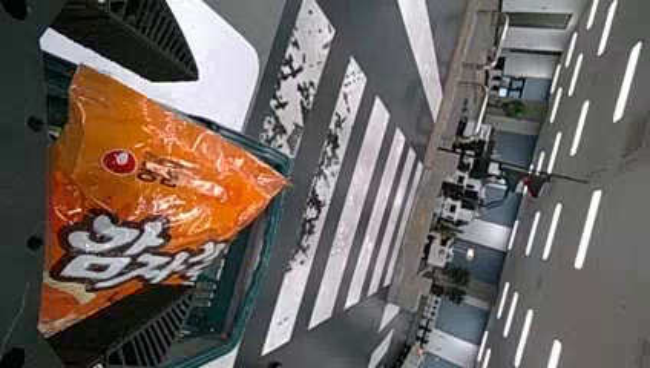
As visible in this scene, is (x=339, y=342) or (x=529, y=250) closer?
(x=339, y=342)

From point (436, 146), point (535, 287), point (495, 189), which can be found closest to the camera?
point (436, 146)

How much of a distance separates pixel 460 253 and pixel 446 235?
5.55 meters

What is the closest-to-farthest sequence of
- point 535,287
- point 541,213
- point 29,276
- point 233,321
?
point 29,276, point 233,321, point 535,287, point 541,213

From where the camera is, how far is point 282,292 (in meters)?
2.40

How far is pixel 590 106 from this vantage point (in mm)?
6842

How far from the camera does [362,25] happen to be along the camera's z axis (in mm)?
2474

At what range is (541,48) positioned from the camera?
477.49 inches

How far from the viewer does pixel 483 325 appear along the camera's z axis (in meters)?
12.84

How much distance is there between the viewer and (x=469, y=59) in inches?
269.58

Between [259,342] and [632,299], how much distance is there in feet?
12.19

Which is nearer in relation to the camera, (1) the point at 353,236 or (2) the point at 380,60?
(2) the point at 380,60

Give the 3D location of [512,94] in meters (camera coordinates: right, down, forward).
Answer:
(7.321, -3.449, 12.889)

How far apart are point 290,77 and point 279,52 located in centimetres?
16.3

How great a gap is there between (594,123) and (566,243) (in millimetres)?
2372

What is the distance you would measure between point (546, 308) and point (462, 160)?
376.5cm

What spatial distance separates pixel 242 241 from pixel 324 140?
2088mm

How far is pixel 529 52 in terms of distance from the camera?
1266.6 cm

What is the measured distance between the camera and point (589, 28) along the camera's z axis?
9081 mm

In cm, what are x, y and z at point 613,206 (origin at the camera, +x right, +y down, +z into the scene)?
(388.9, 32.0, 443.4)

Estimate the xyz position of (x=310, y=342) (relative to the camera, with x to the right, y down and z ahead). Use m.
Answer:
(-0.141, 1.530, 3.158)

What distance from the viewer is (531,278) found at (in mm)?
8058

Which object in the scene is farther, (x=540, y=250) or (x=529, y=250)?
(x=529, y=250)
